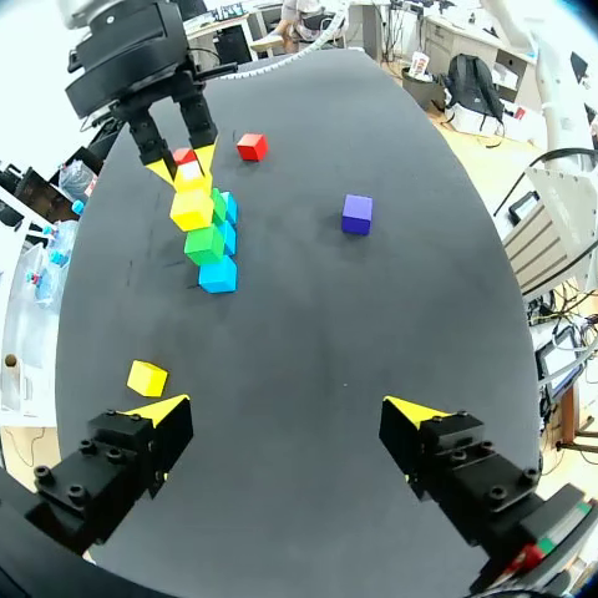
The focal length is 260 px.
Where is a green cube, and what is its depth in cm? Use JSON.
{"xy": [204, 242], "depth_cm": 23.6}
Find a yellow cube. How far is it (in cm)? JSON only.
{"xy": [146, 379], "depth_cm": 23.9}
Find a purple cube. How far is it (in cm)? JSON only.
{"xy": [356, 214], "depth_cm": 25.0}
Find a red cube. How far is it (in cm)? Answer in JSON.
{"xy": [252, 148], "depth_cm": 31.5}
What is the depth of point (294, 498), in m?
0.21
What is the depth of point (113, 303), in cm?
31.3
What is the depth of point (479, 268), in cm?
23.9
